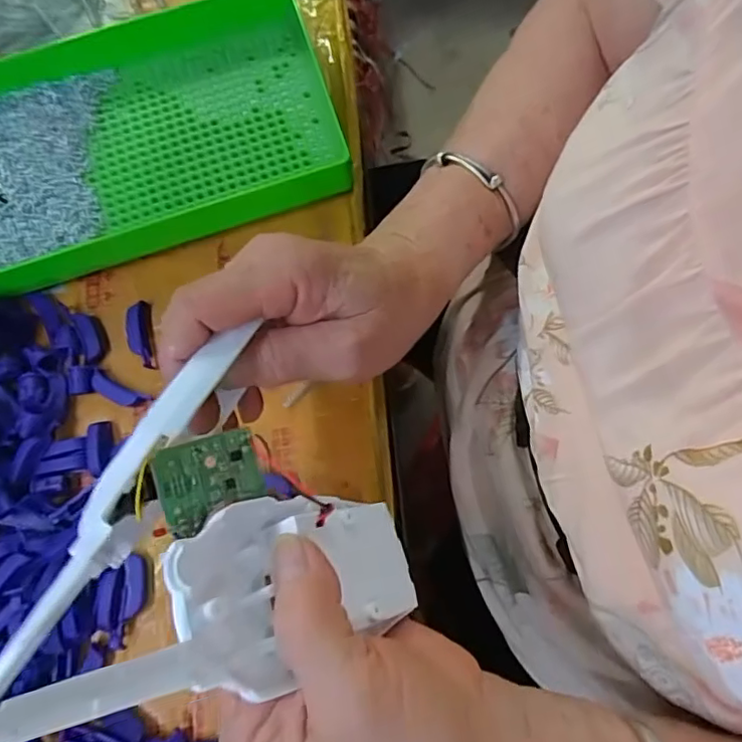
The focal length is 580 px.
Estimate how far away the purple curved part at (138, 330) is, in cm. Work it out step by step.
Edge pixels: (139, 300), (144, 367)
Actual size ≈ 4.1 cm
Apparent size = √((144 − 139)² + (367 − 300)²) = 67 px
Depth = focal length × actual size / apparent size = 580 × 4.1 / 67 = 35.5 cm
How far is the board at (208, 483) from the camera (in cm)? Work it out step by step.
Edge pixels: (157, 499), (260, 467)
Actual size ≈ 4.2 cm
Apparent size = √((260 − 157)² + (499 − 467)²) = 108 px
Depth = focal length × actual size / apparent size = 580 × 4.2 / 108 = 22.6 cm
